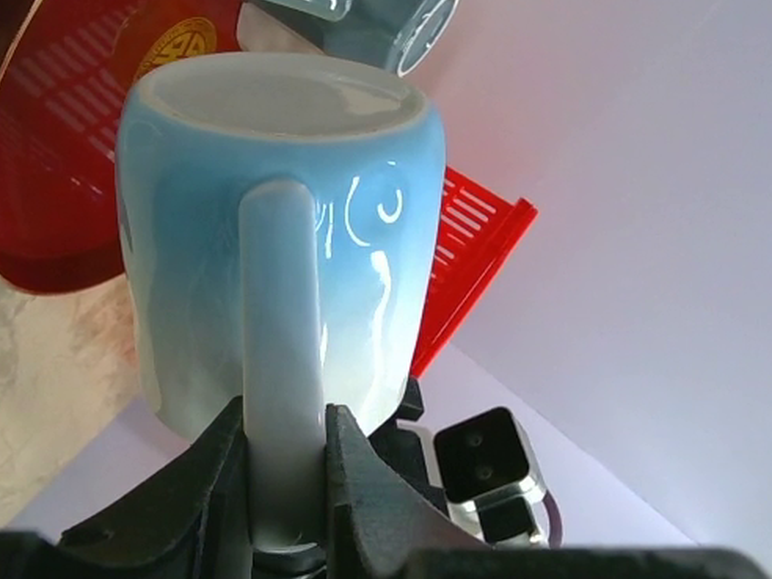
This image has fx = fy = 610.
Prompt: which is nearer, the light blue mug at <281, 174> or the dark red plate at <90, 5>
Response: the light blue mug

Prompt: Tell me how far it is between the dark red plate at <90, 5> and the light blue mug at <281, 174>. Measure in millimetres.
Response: 198 millimetres

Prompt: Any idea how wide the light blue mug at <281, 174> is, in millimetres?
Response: 74 millimetres

